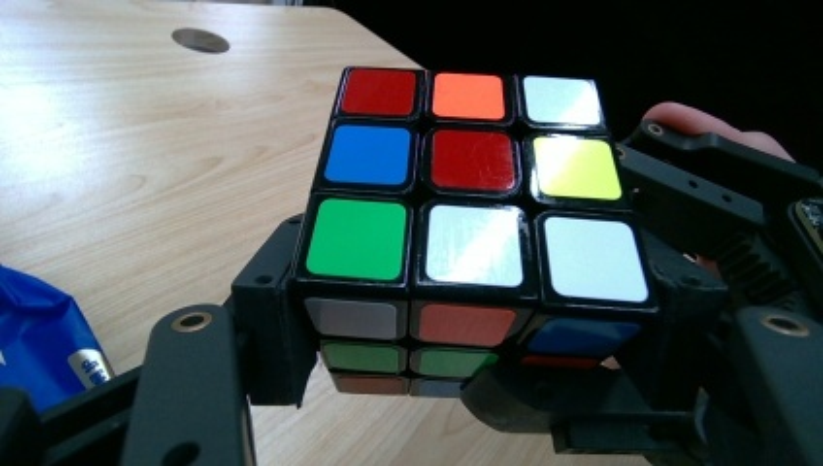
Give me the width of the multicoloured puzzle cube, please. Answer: My estimate is 5.6 cm.
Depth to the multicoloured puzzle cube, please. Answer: It's 6.7 cm away.
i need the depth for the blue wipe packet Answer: The depth is 13.9 cm.
